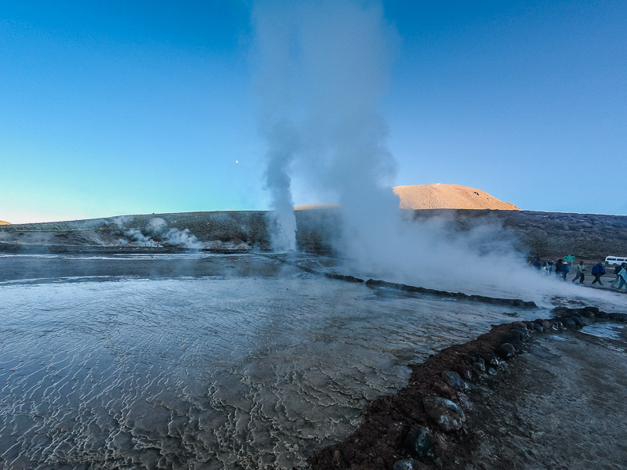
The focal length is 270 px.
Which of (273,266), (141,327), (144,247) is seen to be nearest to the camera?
(141,327)

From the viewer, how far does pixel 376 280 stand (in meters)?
10.7

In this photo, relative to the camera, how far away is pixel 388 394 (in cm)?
292

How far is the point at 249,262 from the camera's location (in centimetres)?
1789

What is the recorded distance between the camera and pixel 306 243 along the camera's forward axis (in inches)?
1446

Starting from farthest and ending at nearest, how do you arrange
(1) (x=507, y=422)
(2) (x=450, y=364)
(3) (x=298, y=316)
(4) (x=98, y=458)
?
(3) (x=298, y=316) > (2) (x=450, y=364) > (1) (x=507, y=422) > (4) (x=98, y=458)

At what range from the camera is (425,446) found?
6.83 ft

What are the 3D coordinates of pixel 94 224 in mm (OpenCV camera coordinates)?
(-39726, -1919, 48844)

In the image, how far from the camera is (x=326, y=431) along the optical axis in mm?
2324

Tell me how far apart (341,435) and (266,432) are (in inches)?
25.1

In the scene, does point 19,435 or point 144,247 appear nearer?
point 19,435

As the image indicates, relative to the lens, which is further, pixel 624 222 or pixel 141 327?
pixel 624 222

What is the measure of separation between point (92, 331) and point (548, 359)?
730 cm

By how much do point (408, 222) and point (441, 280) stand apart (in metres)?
12.3

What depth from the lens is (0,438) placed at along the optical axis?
7.11 ft

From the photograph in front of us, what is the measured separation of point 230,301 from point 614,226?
41818 mm

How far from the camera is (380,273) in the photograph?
44.7 feet

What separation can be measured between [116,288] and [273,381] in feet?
25.2

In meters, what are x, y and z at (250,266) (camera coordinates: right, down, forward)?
(-3.69, 1.86, 15.77)

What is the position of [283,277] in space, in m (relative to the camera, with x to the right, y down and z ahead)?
(-1.36, 1.92, 12.12)

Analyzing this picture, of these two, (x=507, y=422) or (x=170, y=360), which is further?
(x=170, y=360)

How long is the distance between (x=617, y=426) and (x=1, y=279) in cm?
1517

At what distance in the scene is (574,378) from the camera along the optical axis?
134 inches
